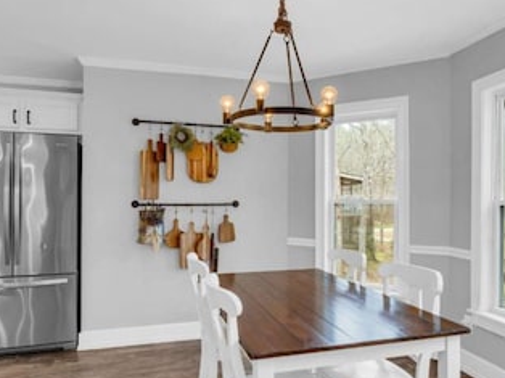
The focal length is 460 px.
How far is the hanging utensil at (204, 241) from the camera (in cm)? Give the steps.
Edge pixels: (206, 215), (201, 260)
Real size ≈ 40.6 cm
Apparent size = √((206 - 201)² + (260 - 215)²) = 45 px
Depth = focal length · real size / apparent size = 460 · 40.6 / 45 = 415.0 cm
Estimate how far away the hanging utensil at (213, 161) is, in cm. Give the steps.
Edge pixels: (212, 141), (212, 181)
Real size ≈ 36.2 cm
Apparent size = 181 - 141 = 40 px
Depth = focal length · real size / apparent size = 460 · 36.2 / 40 = 416.3 cm
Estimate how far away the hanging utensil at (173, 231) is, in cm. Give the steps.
Edge pixels: (174, 215), (171, 248)
Real size ≈ 29.8 cm
Apparent size = √((174 - 171)² + (248 - 215)²) = 33 px
Depth = focal length · real size / apparent size = 460 · 29.8 / 33 = 415.4 cm
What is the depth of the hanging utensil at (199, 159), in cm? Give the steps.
Edge pixels: (198, 140), (198, 183)
Real size ≈ 38.9 cm
Apparent size = 183 - 140 = 43 px
Depth = focal length · real size / apparent size = 460 · 38.9 / 43 = 416.1 cm
